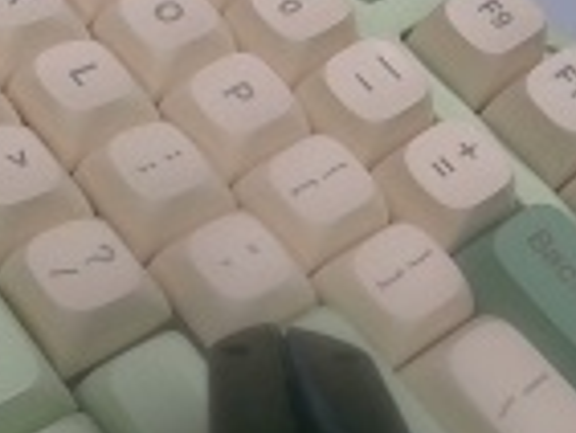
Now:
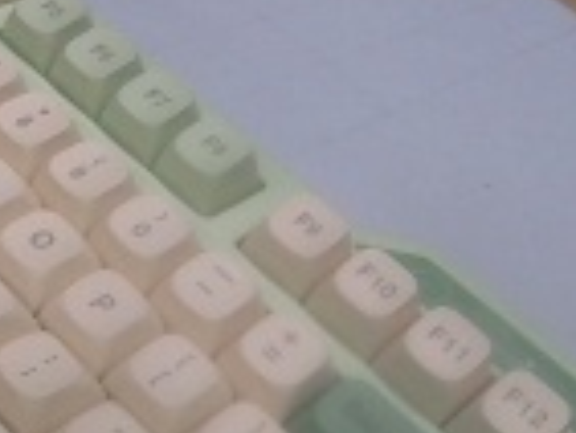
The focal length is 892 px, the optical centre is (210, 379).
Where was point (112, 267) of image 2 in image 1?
[251, 51]
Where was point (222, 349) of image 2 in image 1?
[382, 157]
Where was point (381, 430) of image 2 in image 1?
[575, 271]
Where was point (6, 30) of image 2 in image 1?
out of view
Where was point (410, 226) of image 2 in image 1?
out of view
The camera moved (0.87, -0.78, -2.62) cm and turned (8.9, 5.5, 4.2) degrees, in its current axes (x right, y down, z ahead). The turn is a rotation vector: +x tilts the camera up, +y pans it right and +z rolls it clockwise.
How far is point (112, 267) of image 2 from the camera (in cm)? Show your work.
Same point in image 1: (251, 51)
Lens distortion: small
Corrected for the turn = (251, 51) rotated by (-8.9, -5.5, -4.2) degrees = (147, 202)
Disparity in y = 202 - 267 = -65 px
Pixels from centre = 202 - 379 = -177 px
Depth = (focal length * move down - pixels from centre * move ahead) / disparity = (892 * (-0.78) - (-177) * (-2.62)) / (-65) = (-695.76 - 463.74) / (-65) = -1159.5 / (-65) = 17.8 cm
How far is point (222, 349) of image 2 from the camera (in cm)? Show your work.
Same point in image 1: (382, 157)
Lens distortion: small
Corrected for the turn = (382, 157) rotated by (-8.9, -5.5, -4.2) degrees = (280, 293)
Disparity in x = 280 - 222 = 58 px
Pixels from centre = 280 - 210 = 70 px
Depth = (focal length * move right - pixels from centre * move ahead) / disparity = (892 * 0.87 - 70 * (-2.62)) / 58 = (776.04 - (-183.4)) / 58 = 959.44 / 58 = 16.5 cm
